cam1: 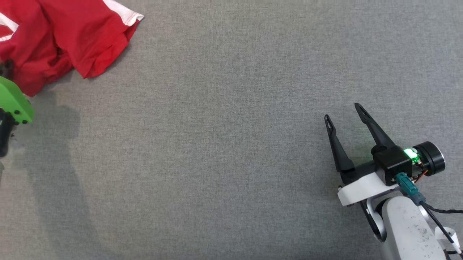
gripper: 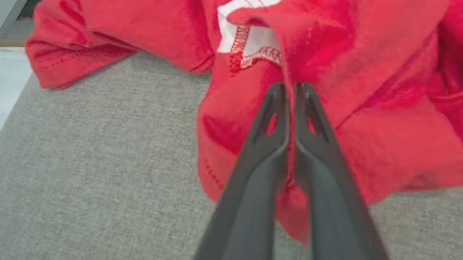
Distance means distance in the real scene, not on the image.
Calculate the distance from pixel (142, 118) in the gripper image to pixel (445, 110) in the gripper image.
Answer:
Roughly 146 millimetres
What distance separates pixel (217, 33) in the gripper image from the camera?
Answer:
Roughly 146 millimetres
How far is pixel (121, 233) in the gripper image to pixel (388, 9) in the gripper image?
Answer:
Roughly 149 millimetres
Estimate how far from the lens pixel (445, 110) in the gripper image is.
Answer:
Roughly 125 millimetres
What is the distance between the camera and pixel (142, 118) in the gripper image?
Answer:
Roughly 183 millimetres
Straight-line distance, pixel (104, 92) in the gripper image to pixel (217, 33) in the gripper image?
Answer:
Roughly 85 millimetres
